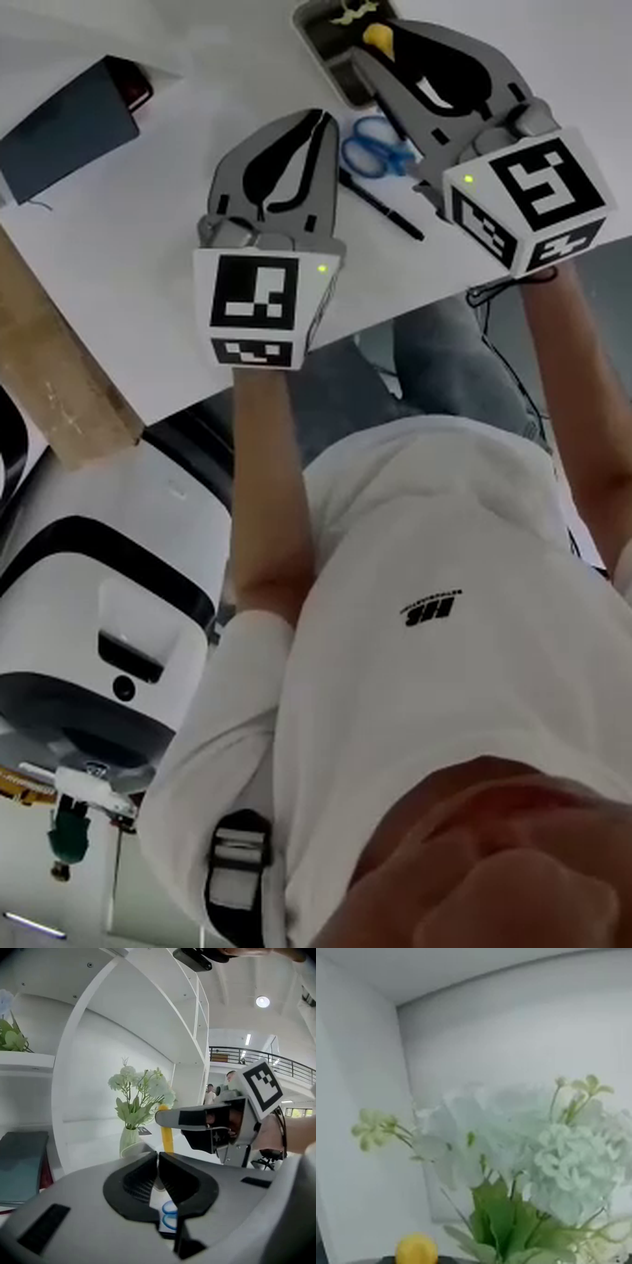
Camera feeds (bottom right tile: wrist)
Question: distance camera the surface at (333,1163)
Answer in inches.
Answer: 8.0in.

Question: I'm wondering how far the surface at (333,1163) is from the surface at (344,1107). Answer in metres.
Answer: 0.067m.

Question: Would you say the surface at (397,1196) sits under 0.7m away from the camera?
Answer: Yes.

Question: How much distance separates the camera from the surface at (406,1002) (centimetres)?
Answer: 42.5cm.

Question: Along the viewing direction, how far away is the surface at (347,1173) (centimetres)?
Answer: 22.0cm.

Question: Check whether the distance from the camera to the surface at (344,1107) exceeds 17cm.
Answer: Yes.

